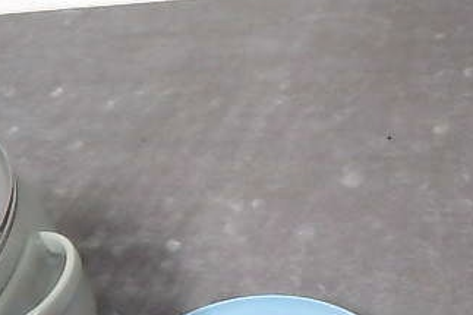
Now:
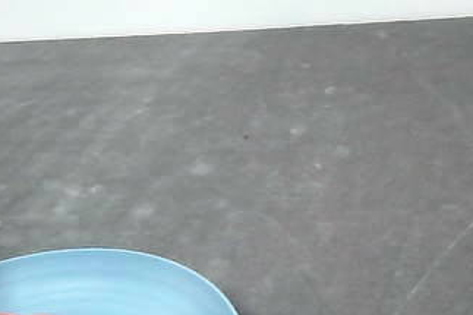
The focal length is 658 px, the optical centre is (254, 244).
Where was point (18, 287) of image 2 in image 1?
out of view
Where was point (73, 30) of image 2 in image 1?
out of view
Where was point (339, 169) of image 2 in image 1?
out of view
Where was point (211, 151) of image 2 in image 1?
[358, 157]
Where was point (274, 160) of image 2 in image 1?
[422, 169]
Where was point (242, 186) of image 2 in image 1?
[395, 203]
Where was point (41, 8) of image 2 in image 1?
out of view
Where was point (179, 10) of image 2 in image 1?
out of view
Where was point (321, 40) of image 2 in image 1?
out of view
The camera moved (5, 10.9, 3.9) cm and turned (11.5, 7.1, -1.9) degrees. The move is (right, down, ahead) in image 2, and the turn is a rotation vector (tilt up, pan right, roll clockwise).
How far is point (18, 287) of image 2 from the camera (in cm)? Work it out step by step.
In image 1: out of view, so can't triangulate
Estimated depth ≈ 35.0 cm
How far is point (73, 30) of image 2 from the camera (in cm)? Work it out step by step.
In image 1: out of view, so can't triangulate
Estimated depth ≈ 80.0 cm
